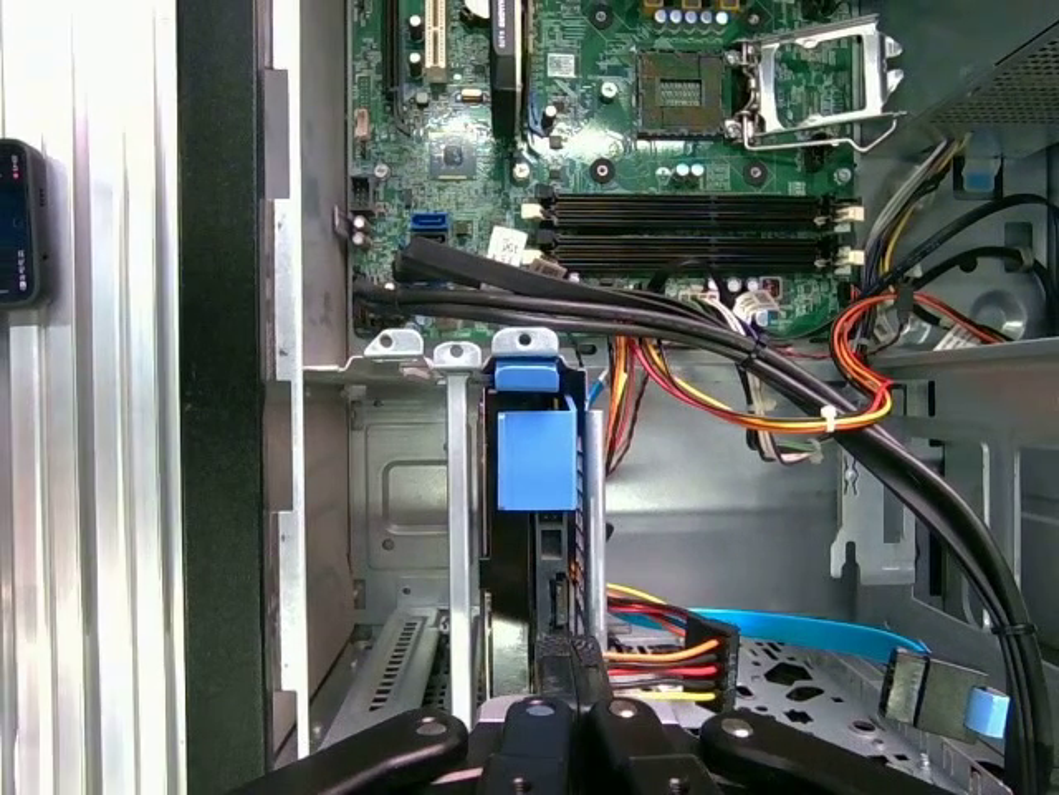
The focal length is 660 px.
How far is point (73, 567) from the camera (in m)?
0.32
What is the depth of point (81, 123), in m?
0.32
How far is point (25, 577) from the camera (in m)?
0.32
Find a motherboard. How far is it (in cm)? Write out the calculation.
Position in the image: (550, 136)
Endpoints: (351, 168), (854, 168)
Span in pixels = 854 − 351 = 503 px
True span ≈ 24.4 cm
Depth = focal length × true span ÷ span in pixels = 660 × 24.4 ÷ 503 = 32.0 cm
